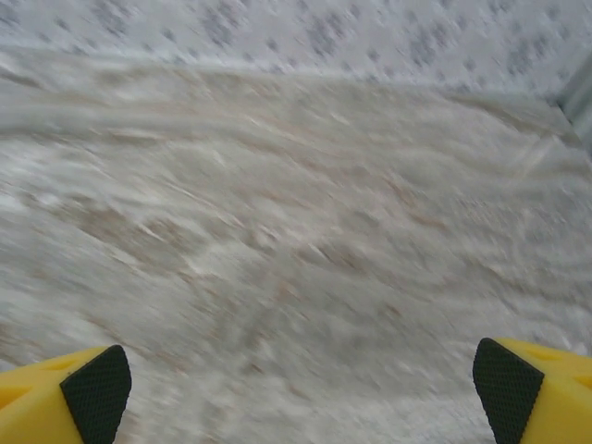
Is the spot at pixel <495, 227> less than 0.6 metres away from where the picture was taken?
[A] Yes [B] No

A

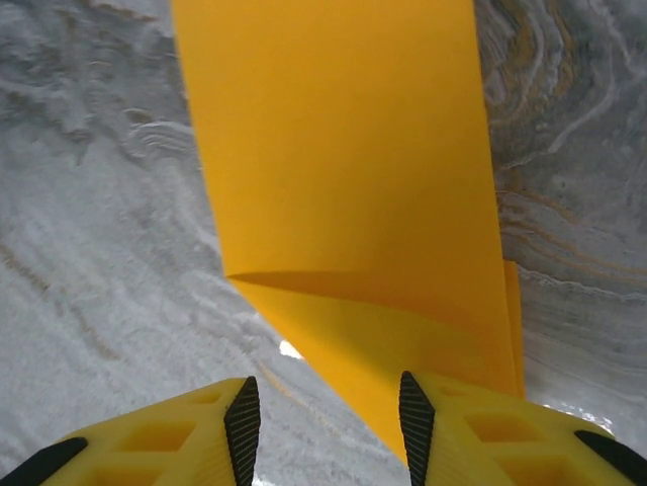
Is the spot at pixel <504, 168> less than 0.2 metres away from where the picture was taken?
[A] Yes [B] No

A

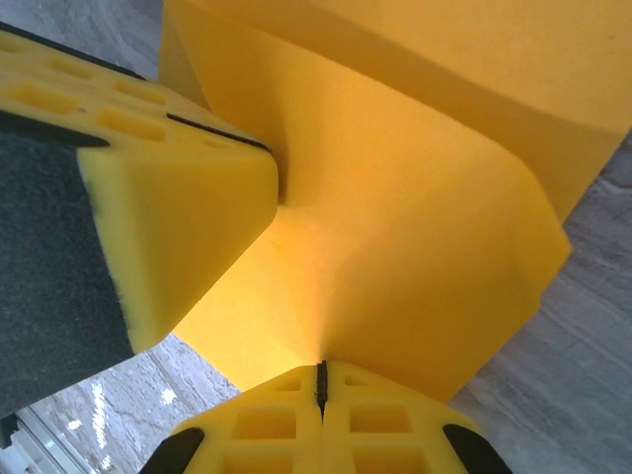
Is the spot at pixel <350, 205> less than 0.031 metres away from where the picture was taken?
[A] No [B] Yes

A

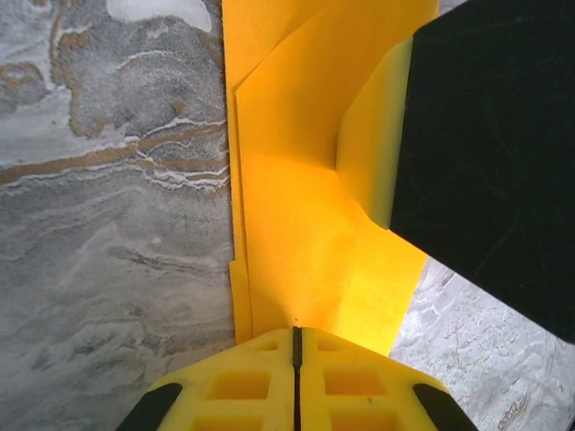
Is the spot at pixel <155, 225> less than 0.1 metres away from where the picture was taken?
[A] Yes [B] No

A

